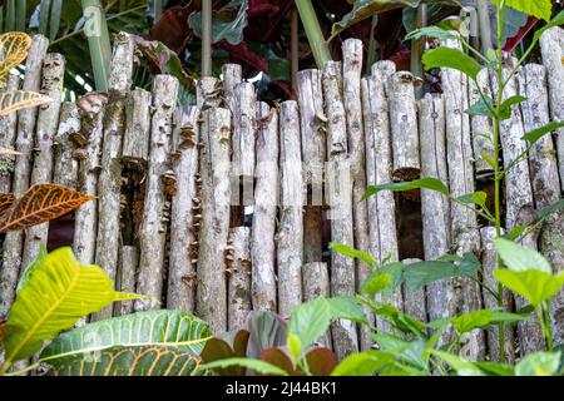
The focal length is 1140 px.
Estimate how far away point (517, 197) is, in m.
2.800
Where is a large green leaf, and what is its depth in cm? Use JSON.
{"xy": [132, 333], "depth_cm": 198.4}
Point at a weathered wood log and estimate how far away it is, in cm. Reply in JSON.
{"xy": [459, 189], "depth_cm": 286.1}
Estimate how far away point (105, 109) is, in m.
3.024
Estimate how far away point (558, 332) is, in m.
2.656
